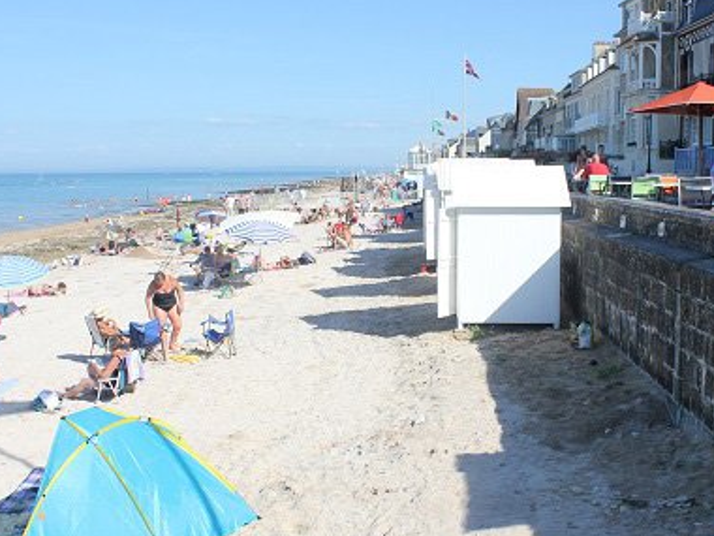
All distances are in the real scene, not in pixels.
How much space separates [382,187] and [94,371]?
6192cm

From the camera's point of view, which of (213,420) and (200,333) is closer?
(213,420)

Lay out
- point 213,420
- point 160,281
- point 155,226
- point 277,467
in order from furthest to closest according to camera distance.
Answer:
point 155,226
point 160,281
point 213,420
point 277,467

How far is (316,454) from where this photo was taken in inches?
311

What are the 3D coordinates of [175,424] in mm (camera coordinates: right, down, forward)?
(-1995, 1722, 9138)

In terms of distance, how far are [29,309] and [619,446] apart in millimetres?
14246

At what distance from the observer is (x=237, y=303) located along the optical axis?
17.1 meters

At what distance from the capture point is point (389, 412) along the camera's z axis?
29.2 feet

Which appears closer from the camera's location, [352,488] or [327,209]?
[352,488]

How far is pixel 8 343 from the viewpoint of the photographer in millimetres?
14360

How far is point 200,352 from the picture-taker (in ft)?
41.3

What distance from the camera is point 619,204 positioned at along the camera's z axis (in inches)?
413

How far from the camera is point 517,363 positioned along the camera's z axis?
10.0 metres

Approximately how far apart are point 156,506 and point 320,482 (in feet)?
5.05

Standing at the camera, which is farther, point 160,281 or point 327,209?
point 327,209

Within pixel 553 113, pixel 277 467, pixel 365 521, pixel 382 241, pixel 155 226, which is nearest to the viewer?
pixel 365 521

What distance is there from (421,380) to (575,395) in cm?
211

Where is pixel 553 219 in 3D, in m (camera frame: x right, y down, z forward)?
(2.80, -0.69, 11.49)

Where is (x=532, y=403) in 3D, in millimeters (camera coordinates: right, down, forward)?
(1844, 1420, 8479)

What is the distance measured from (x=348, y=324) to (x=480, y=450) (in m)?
6.72

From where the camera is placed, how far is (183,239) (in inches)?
1191

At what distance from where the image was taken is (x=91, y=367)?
34.9 ft

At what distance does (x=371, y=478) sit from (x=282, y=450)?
4.27 feet
